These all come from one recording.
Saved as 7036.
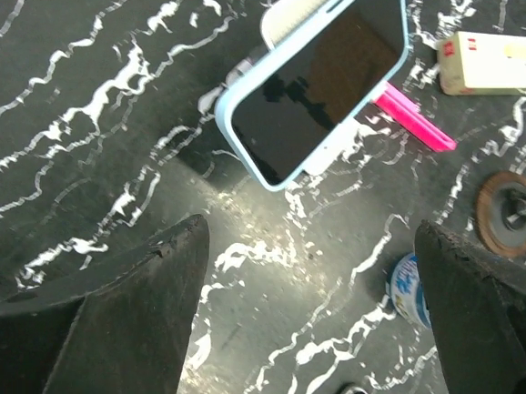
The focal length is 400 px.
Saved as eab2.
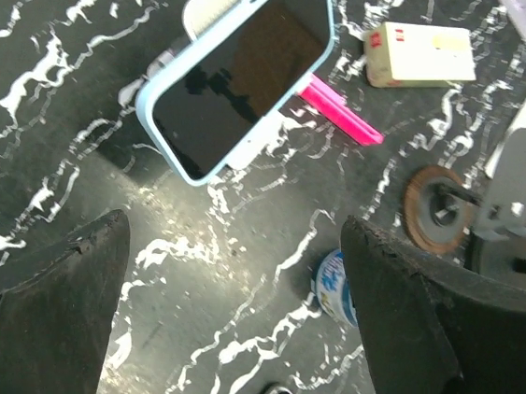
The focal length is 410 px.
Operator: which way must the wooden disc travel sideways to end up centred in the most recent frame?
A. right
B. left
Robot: B. left
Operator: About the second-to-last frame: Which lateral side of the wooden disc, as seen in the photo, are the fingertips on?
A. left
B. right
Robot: A. left
